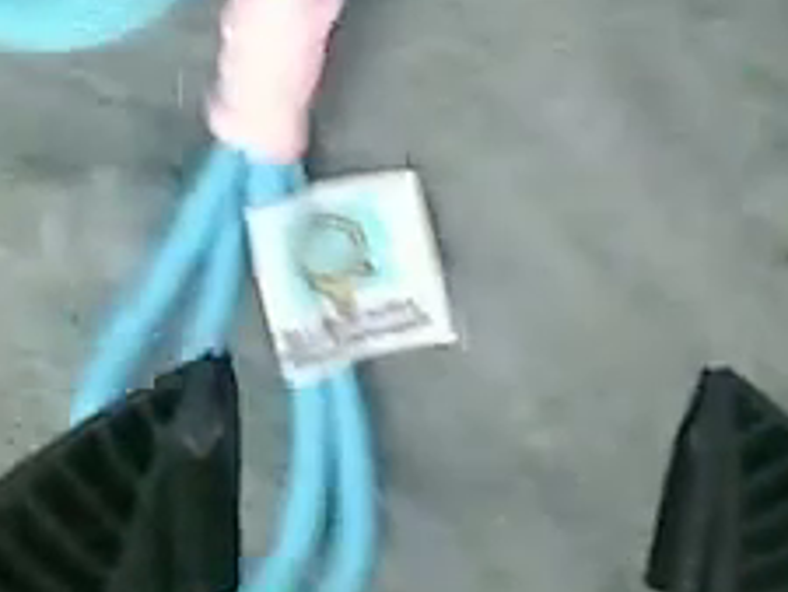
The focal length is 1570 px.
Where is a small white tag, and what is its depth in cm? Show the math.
Pixel: (344, 260)
Edge pixels: (260, 298), (435, 249)
Apparent size = √((435 − 260)² + (298 − 249)²) = 182 px
Physical size ≈ 2.9 cm
Distance from the camera = focal length × physical size ÷ apparent size = 1570 × 2.9 ÷ 182 = 25.0 cm
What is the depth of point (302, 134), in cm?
24.8
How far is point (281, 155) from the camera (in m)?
0.246
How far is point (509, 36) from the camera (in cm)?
24.8
